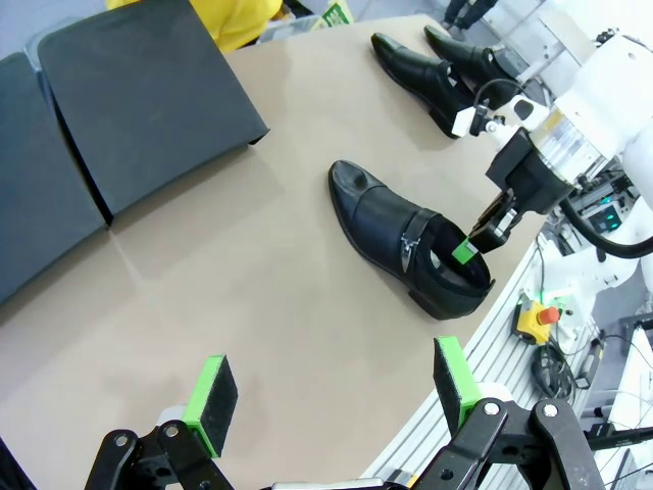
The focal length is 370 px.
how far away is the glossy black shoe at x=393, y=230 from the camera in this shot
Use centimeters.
~46.4 centimeters
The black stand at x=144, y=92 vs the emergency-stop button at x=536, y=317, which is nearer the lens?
the black stand
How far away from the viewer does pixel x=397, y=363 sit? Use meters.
~0.468 meters
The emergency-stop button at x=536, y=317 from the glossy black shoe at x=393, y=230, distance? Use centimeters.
~49.3 centimeters
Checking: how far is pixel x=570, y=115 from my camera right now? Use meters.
~0.297 meters
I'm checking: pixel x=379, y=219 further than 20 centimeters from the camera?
yes
